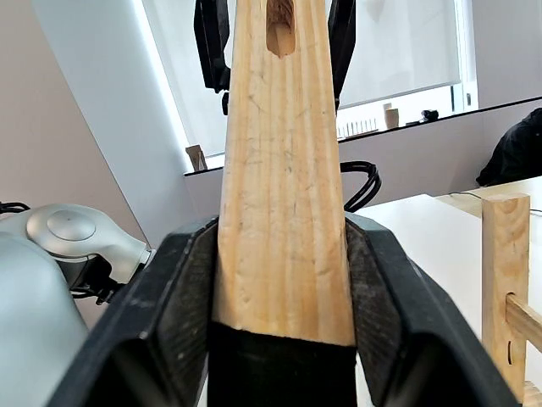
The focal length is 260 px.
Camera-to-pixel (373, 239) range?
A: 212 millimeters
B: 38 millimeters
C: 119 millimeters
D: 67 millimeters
D
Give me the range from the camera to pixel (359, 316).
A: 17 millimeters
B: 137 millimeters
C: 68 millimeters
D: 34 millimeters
C
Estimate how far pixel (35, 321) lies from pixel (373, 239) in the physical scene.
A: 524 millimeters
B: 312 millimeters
B
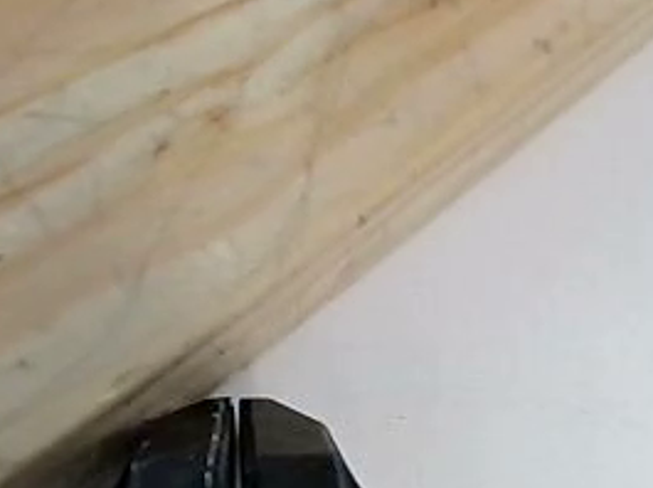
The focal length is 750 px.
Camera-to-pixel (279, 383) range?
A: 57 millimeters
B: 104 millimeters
B
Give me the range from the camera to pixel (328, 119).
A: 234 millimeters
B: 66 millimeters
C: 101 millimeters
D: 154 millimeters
C
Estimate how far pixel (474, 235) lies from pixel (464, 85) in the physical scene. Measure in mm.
25 millimeters
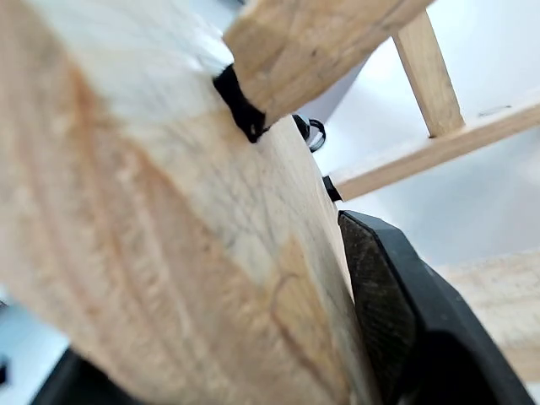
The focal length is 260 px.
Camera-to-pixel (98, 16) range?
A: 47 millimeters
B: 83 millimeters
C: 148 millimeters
A
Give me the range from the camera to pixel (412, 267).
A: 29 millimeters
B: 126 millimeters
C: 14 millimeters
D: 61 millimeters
D
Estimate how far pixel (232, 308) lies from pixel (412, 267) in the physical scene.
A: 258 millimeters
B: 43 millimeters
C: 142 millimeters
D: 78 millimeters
B
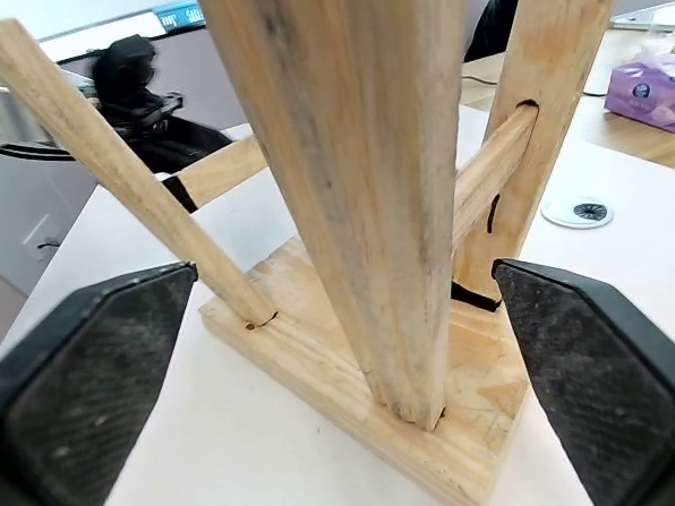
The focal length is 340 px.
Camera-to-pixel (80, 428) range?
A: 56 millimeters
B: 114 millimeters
A
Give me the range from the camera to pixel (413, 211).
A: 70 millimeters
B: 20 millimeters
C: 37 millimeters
A
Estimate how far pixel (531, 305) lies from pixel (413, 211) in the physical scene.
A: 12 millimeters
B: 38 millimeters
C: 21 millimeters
B
